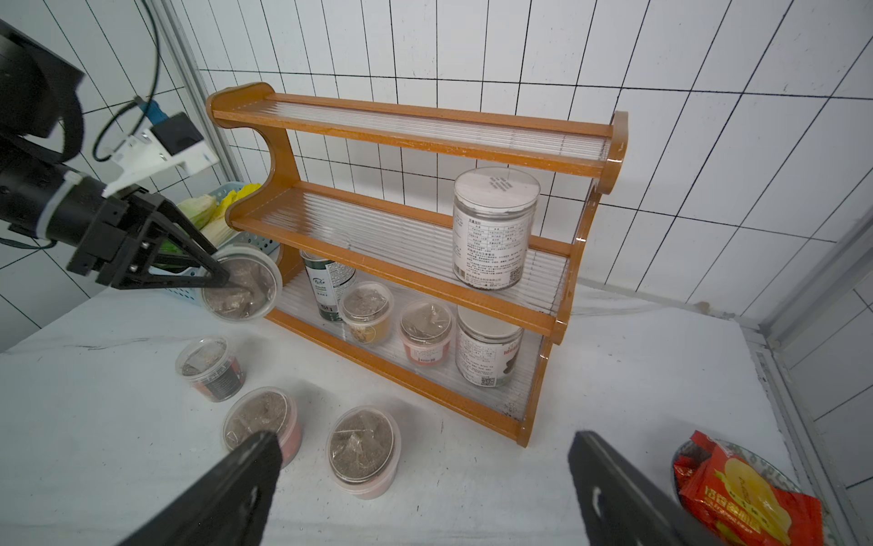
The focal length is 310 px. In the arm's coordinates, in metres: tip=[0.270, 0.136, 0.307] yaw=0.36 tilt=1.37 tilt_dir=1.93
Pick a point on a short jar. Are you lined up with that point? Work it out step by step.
Short jar: at (489, 338)
Spot straight below the gripper: below the picture
Error right in the picture ≈ 0.069 m
Error up in the picture ≈ 0.189 m
Picture right, in the arm's axes = (cos(yaw), sin(yaw)) = (cos(0.36), sin(0.36)) = (0.936, 0.352)
Picture up, in the arm's axes = (-sin(yaw), cos(yaw)) = (-0.352, 0.936)
Move = error right * picture right + error up * picture up = 0.069 * (0.936, 0.352) + 0.189 * (-0.352, 0.936) = (-0.002, 0.201) m
Target = tip + move = (0.270, 0.136) + (-0.002, 0.201) = (0.268, 0.337) m
Distance to move = sqrt((-0.002)^2 + 0.201^2) = 0.201 m
Lined up (within 0.02 m)? 0.201 >= 0.02, so no
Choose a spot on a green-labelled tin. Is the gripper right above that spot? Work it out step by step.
Green-labelled tin: at (332, 277)
Spot straight below the gripper: below the picture
Error right in the picture ≈ -0.140 m
Error up in the picture ≈ 0.302 m
Picture right, in the arm's axes = (cos(yaw), sin(yaw)) = (cos(0.36), sin(0.36)) = (0.936, 0.352)
Picture up, in the arm's axes = (-sin(yaw), cos(yaw)) = (-0.352, 0.936)
Move = error right * picture right + error up * picture up = -0.140 * (0.936, 0.352) + 0.302 * (-0.352, 0.936) = (-0.237, 0.233) m
Target = tip + move = (0.270, 0.136) + (-0.237, 0.233) = (0.033, 0.369) m
Distance to move = sqrt((-0.237)^2 + 0.233^2) = 0.332 m
Lined up (within 0.02 m)? 0.332 >= 0.02, so no
